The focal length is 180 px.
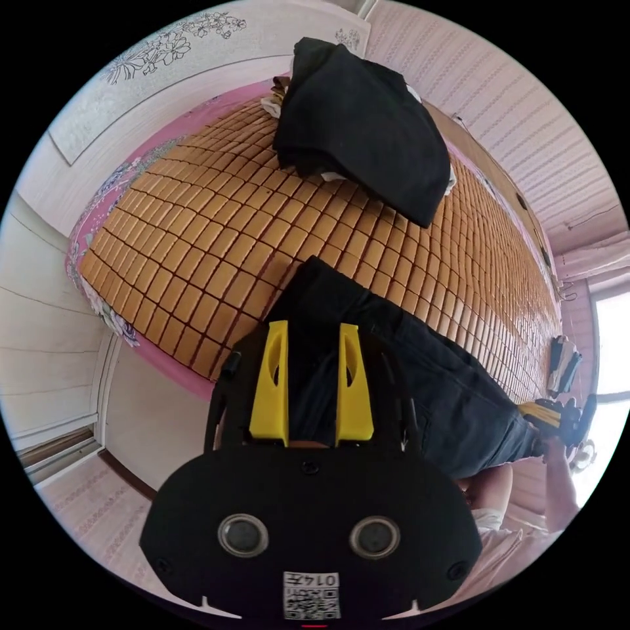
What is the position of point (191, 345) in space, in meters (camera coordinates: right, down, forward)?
(-0.147, 0.028, 0.185)

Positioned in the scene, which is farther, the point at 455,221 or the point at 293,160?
the point at 455,221

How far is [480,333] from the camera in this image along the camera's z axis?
286 mm

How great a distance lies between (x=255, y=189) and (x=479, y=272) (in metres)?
0.48

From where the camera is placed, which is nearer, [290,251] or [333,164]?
[333,164]

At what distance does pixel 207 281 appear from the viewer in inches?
7.76

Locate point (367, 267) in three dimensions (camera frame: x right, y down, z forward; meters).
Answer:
(0.070, -0.074, 0.244)

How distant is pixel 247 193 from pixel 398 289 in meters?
0.26

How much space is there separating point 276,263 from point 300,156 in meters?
0.13

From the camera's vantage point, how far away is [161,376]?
0.620 feet

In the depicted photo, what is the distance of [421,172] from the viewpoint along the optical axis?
18.7cm

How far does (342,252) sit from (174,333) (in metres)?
0.24

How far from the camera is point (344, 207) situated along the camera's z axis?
251 millimetres

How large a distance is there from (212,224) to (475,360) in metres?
0.46

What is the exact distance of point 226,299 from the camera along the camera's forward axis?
0.20 m

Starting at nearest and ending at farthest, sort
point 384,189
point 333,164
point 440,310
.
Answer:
point 333,164 < point 384,189 < point 440,310

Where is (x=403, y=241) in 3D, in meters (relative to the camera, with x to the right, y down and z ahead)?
(0.140, -0.130, 0.265)

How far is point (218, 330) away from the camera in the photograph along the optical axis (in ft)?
0.64

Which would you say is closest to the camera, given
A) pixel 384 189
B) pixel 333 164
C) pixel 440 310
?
pixel 333 164

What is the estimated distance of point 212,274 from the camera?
0.656 feet

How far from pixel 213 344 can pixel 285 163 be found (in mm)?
226

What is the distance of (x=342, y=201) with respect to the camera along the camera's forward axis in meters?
0.25
